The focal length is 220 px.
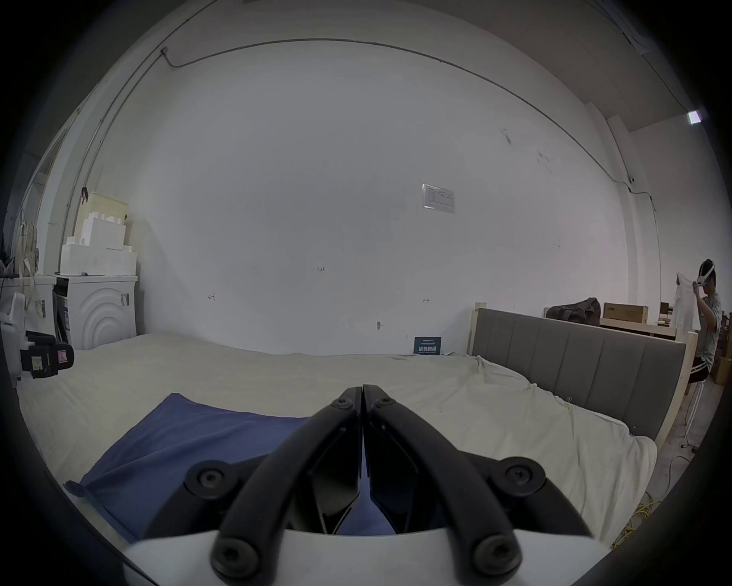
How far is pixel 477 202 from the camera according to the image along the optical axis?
4.173ft

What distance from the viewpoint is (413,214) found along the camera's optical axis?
1.21 meters

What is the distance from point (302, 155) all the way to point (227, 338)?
1.16 metres

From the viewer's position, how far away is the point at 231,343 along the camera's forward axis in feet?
3.52

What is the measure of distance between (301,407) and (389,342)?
72.0cm

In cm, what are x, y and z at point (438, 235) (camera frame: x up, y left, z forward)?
(35.0, -43.8, 123.6)

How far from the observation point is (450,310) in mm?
1267

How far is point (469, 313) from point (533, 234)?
915mm

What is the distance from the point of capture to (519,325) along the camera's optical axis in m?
0.83

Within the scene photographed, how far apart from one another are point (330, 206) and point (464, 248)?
0.86m

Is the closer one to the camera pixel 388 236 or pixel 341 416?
pixel 341 416

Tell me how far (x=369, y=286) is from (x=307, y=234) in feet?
1.46

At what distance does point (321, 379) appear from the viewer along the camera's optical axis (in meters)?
0.79

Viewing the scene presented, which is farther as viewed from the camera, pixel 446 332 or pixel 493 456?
pixel 446 332

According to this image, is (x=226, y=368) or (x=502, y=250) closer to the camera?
(x=226, y=368)

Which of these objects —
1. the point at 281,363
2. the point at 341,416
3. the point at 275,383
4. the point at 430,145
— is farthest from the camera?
the point at 430,145

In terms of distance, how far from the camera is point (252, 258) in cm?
107.9

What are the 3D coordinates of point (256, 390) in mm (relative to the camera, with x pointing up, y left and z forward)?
(-326, 368, 623)

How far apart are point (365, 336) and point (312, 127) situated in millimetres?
1331

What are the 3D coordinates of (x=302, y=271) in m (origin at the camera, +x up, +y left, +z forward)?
(0.118, 0.339, 1.126)

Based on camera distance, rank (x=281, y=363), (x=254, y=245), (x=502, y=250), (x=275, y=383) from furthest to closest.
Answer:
1. (x=502, y=250)
2. (x=254, y=245)
3. (x=281, y=363)
4. (x=275, y=383)

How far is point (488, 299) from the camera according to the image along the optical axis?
1.31 meters

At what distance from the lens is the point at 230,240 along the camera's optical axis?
3.451 feet
